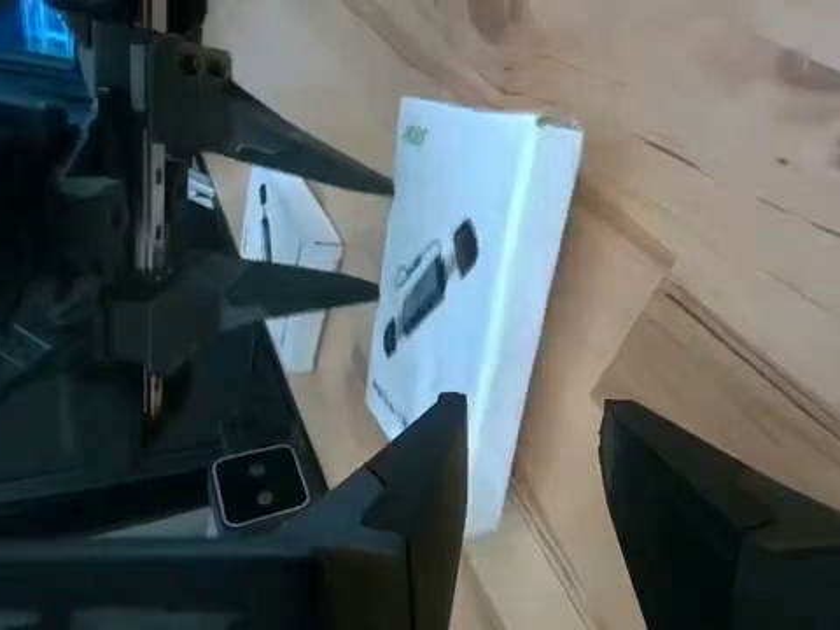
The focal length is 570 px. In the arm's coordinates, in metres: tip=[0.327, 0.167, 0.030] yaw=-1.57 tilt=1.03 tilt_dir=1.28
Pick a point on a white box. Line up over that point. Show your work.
White box: at (485, 167)
Spot straight below the gripper: (670, 391)
Offset right in the picture ≈ -0.047 m
Offset up in the picture ≈ 0.053 m
Picture right, in the arm's axes = (cos(yaw), sin(yaw)) = (cos(-1.57), sin(-1.57)) = (0.001, -1.000)
Picture up, in the arm's axes = (-sin(yaw), cos(yaw)) = (1.000, 0.001)
Move = offset right × picture right + offset up × picture up = -0.047 × (0.001, -1.000) + 0.053 × (1.000, 0.001) = (0.053, 0.047) m
Target = tip + move = (0.327, 0.167) + (0.053, 0.047) = (0.380, 0.214) m
Length of the move = √(0.053² + 0.047²) = 0.071 m
Lined up already (within 0.02 m)? 0.071 ≥ 0.02, so no
